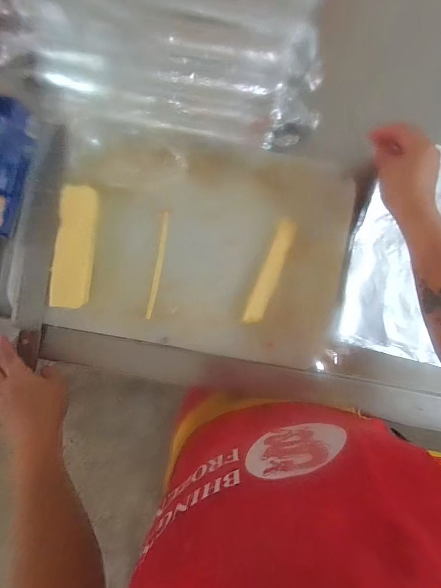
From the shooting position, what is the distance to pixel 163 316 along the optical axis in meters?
0.423

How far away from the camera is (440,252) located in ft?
1.028

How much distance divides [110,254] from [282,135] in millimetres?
289

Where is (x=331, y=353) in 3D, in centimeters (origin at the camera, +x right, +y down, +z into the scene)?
(16.3, 8.8, 42.7)

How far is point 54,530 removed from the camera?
328mm

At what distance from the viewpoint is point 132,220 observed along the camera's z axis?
0.403m

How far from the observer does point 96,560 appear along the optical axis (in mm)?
341

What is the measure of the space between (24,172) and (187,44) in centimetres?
27.1

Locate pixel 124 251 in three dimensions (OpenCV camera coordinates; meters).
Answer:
(-0.130, -0.057, 0.406)

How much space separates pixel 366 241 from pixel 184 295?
0.277m

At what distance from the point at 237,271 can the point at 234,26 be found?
0.315 metres

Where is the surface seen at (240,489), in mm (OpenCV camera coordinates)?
(15, 147, 219)

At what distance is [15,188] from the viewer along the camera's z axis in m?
0.400

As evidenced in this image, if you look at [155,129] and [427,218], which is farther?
[155,129]

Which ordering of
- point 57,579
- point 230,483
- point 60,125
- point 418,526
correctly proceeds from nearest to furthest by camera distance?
1. point 418,526
2. point 230,483
3. point 57,579
4. point 60,125

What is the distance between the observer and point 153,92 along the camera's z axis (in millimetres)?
391

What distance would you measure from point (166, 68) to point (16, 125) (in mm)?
208

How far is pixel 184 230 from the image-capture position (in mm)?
428

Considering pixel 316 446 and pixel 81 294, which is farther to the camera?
pixel 81 294

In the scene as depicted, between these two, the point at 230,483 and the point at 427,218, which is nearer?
the point at 230,483

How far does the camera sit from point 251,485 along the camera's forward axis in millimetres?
220

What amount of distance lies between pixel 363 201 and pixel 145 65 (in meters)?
0.344

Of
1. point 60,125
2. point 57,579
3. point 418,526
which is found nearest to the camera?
point 418,526
